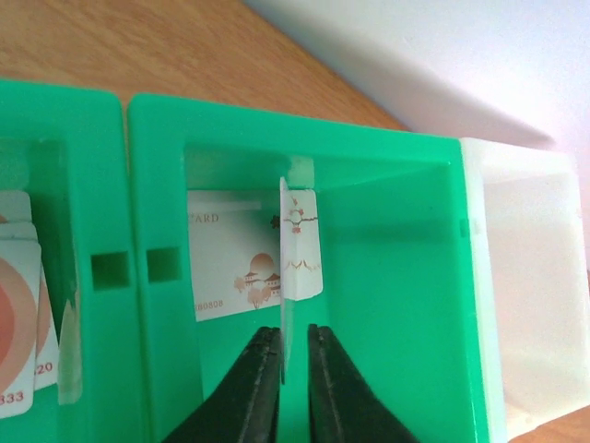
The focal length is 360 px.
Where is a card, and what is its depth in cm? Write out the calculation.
Pixel: (19, 254)
Opposite edges: (20, 240), (20, 413)
Span in pixels = 413 - 240 = 173 px
True span ~ 5.4 cm
Depth = focal length * true span / span in pixels = 360 * 5.4 / 173 = 11.2 cm
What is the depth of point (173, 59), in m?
0.160
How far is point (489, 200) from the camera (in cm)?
23.9
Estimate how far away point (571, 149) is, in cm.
22.6
